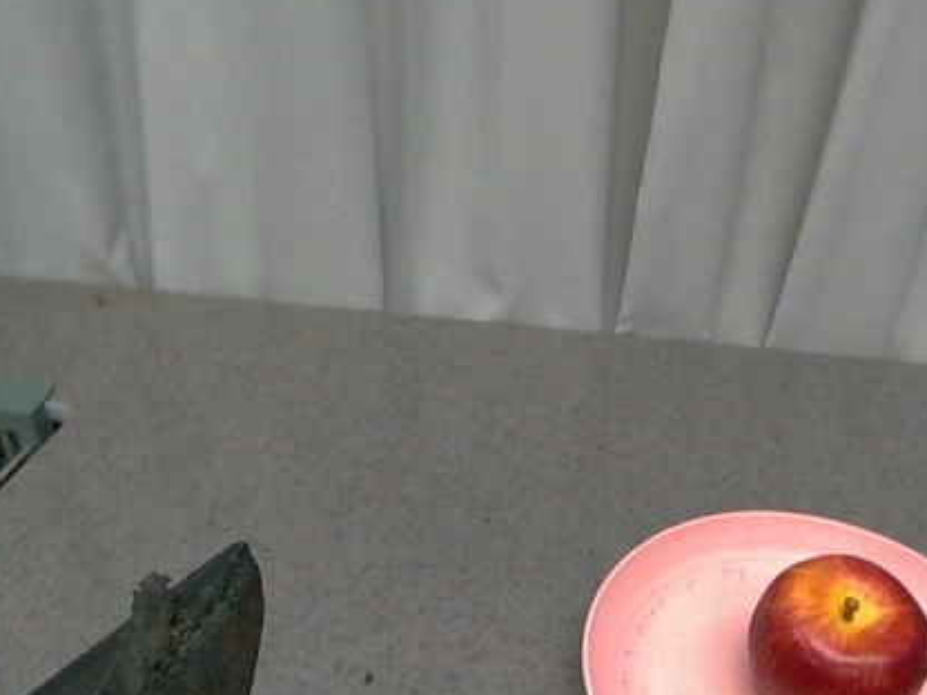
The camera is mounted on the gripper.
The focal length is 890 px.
If the arm reached for the image centre instead of the apple, which way would it need to shift to reach the apple, left or right?
right
Which side should I shove the apple from, left or right, so it slides out of the frame across the more distant side edge?
right
